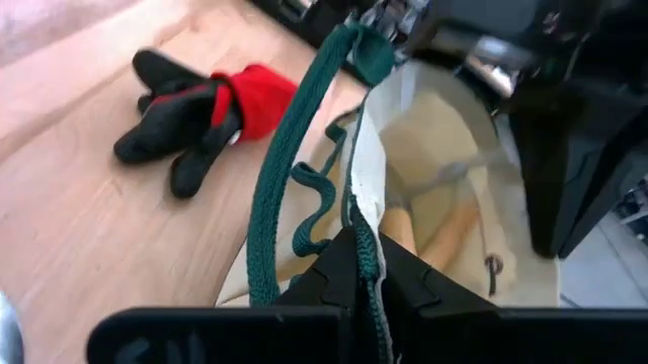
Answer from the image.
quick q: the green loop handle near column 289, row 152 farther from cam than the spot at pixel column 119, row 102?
Nope.
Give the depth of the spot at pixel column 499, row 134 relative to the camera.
Approx. 16.7 centimeters.
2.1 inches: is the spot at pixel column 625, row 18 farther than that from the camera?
Yep.
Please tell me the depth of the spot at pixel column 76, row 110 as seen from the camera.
Approx. 22.9 centimeters.
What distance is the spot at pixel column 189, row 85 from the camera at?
Approx. 25.4 centimeters.
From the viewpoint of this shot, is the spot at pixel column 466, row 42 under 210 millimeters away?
Yep.
